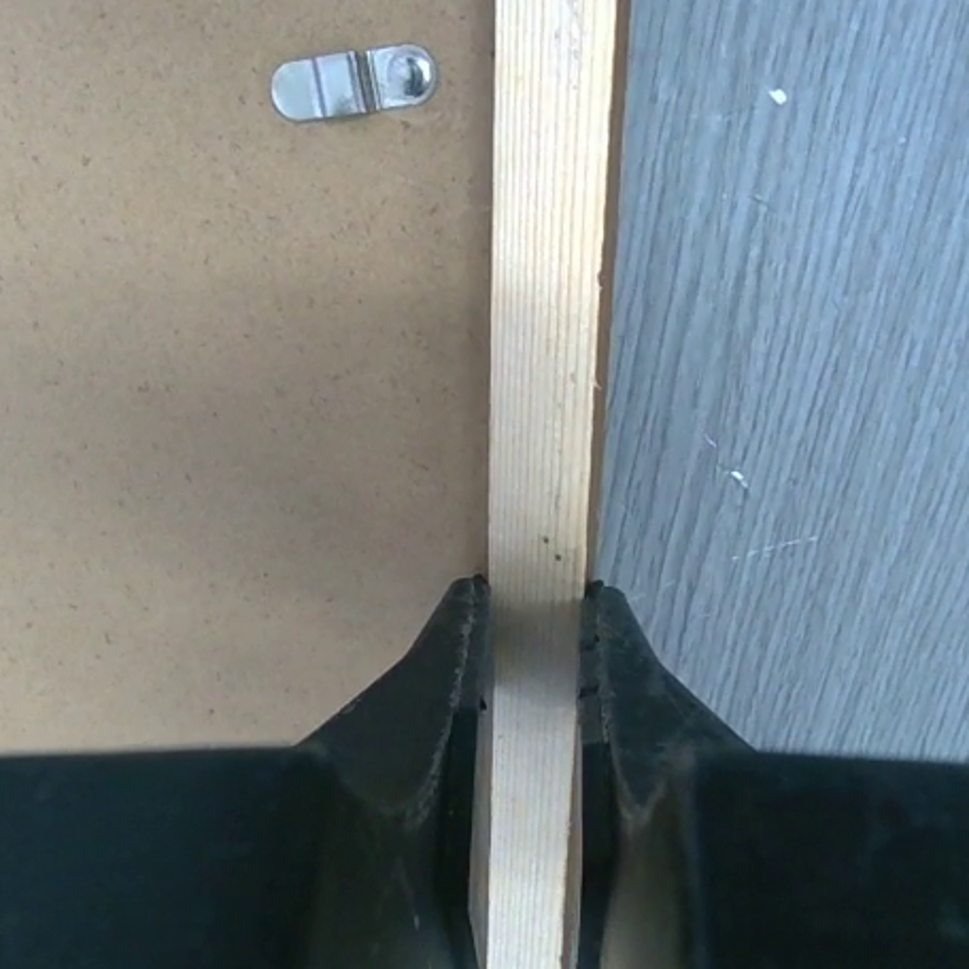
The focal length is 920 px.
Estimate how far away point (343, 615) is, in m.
0.160
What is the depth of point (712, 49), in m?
0.170
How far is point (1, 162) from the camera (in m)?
0.133
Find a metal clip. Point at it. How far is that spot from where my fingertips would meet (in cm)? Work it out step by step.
Where the fingertips would meet: pixel (530, 604), depth ≈ 14.9 cm
Metal clip: pixel (349, 83), depth ≈ 12.3 cm
Forward = object depth − fingertip depth = 12.3 − 14.9 = -2.6 cm
Right of the fingertips ≈ -2.4 cm
Down from the fingertips ≈ -7.3 cm
Distance = √(forward² + right² + down²) = √((-2.6)² + (-2.4)² + (-7.3)²) = 8.1 cm
